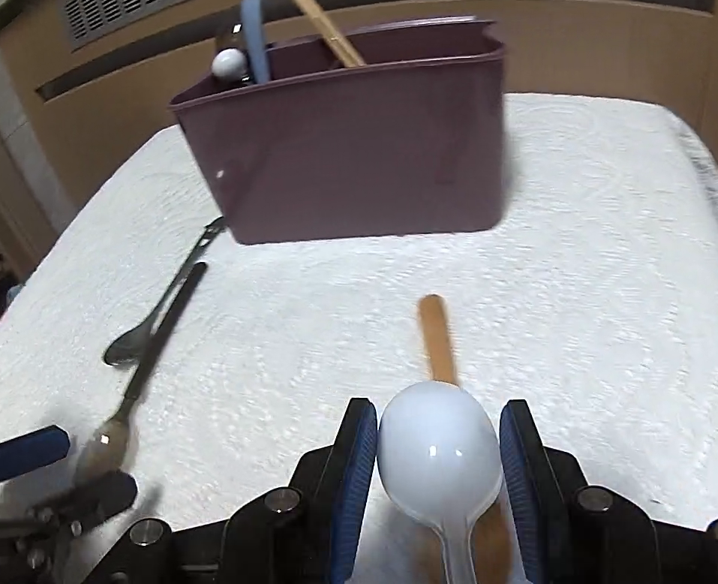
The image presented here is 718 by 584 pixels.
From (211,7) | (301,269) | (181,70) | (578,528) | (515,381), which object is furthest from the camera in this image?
(181,70)

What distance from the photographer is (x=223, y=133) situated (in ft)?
0.769

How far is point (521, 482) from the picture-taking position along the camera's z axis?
8.3cm

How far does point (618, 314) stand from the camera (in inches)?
7.59

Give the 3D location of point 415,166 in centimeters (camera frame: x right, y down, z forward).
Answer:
(2.8, -6.4, 22.9)

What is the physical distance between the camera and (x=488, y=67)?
184mm

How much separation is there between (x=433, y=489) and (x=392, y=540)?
59mm

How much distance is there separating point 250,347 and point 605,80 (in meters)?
0.366

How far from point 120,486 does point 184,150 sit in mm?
364

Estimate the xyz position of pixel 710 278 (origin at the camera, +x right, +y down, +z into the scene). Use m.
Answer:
(0.182, -0.007, 0.190)

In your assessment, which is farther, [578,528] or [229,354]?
[229,354]

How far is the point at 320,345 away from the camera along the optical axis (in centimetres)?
22.4

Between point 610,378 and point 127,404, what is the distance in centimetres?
24.0

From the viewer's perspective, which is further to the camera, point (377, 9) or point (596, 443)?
point (377, 9)

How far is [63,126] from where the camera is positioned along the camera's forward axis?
0.586 metres

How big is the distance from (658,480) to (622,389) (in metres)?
0.044

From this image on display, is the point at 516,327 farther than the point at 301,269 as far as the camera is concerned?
No

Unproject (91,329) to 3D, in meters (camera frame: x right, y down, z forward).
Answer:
(-0.186, 0.025, 0.278)

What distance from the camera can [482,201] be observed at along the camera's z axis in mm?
239

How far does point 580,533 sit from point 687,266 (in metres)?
0.199

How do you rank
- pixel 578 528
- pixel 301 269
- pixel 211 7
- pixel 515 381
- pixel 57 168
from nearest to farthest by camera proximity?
1. pixel 578 528
2. pixel 515 381
3. pixel 301 269
4. pixel 211 7
5. pixel 57 168

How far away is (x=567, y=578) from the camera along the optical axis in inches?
2.27

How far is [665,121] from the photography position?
0.304m
